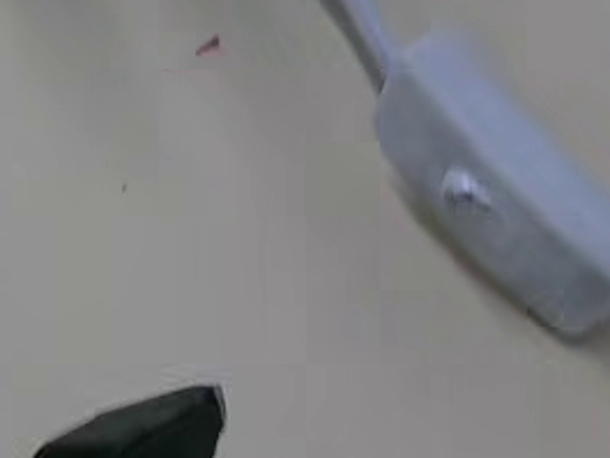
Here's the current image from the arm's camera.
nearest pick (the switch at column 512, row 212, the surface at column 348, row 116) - the switch at column 512, row 212
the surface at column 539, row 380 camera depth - 165 mm
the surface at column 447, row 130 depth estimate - 165 mm
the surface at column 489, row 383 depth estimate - 166 mm
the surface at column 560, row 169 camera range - 160 mm
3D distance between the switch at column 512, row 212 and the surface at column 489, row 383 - 32 mm
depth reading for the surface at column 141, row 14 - 226 mm
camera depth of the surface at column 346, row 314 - 177 mm
